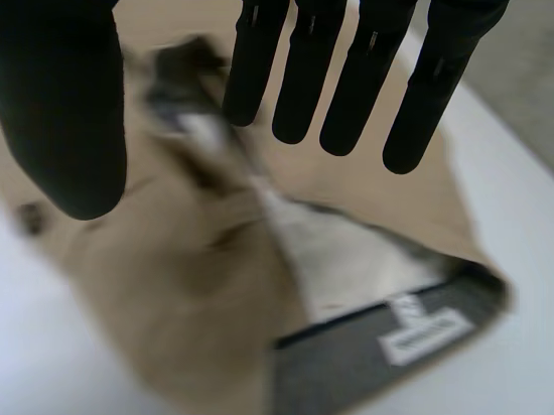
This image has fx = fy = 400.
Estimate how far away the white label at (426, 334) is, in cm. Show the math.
True size ~ 2.1 cm
Edge pixels: (419, 319), (434, 350)
Size in the image = sqrt((434 - 419)**2 + (350 - 319)**2) = 34 px
Distance = focal length * true size / size in the image = 400 * 2.1 / 34 = 24.7 cm
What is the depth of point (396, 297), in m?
0.270
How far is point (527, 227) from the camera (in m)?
0.420
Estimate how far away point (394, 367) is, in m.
0.235
